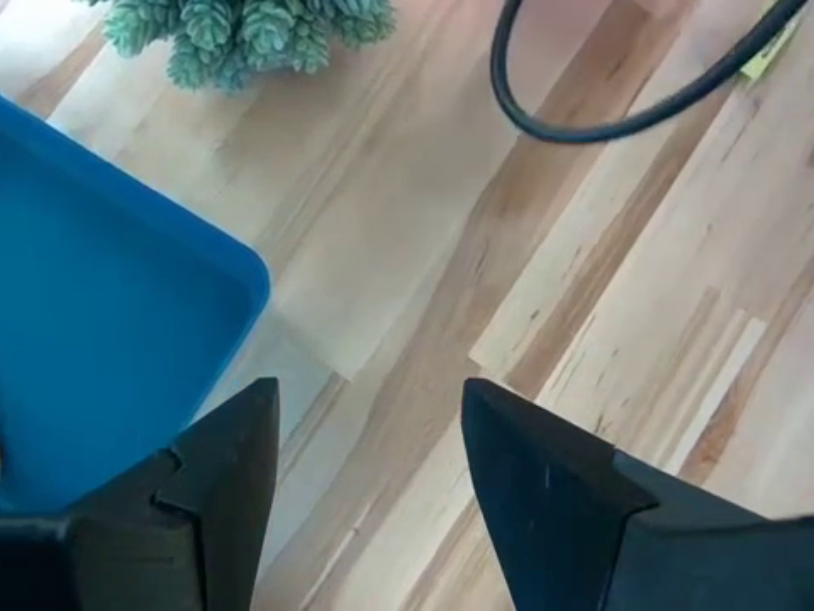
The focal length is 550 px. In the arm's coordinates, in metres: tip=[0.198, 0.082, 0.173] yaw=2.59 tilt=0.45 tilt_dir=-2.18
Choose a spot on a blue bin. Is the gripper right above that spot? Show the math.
Blue bin: pixel (107, 323)
Spot straight below the gripper: (343, 382)
Gap right in the picture: about -0.127 m
Gap up in the picture: about 0.032 m
Picture right, in the arm's axes = (cos(yaw), sin(yaw)) = (cos(2.59), sin(2.59)) = (-0.852, 0.524)
Picture up, in the arm's axes = (-sin(yaw), cos(yaw)) = (-0.524, -0.852)
Move = gap right * picture right + gap up * picture up = -0.127 * (-0.852, 0.524) + 0.032 * (-0.524, -0.852) = (0.091, -0.094) m
New position = tip + move = (0.198, 0.082) + (0.091, -0.094) = (0.289, -0.012) m
Length of the move = sqrt(0.091^2 + (-0.094)^2) = 0.131 m
Lined up (within 0.02 m)? 0.131 >= 0.02, so no
